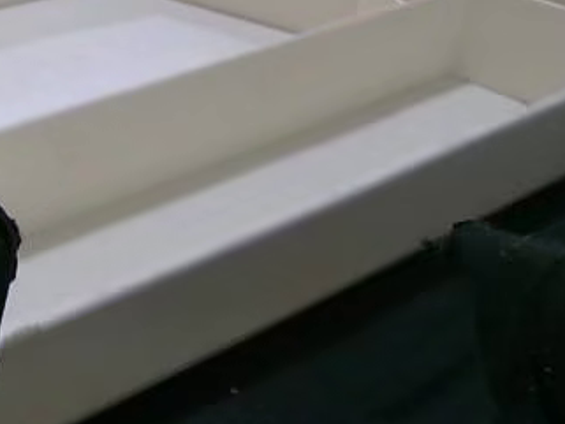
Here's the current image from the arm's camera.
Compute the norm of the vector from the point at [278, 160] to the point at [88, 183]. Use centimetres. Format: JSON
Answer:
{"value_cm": 5.2}
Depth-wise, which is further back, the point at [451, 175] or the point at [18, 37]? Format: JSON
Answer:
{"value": "point at [18, 37]"}
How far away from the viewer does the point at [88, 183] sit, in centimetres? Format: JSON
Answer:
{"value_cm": 16.7}
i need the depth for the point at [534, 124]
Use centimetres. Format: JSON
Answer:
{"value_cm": 17.6}
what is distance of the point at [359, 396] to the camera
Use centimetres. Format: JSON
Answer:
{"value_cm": 15.4}
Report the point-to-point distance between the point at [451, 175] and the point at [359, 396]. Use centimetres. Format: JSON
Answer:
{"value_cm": 5.2}
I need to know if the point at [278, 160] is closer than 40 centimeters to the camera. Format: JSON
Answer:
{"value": true}
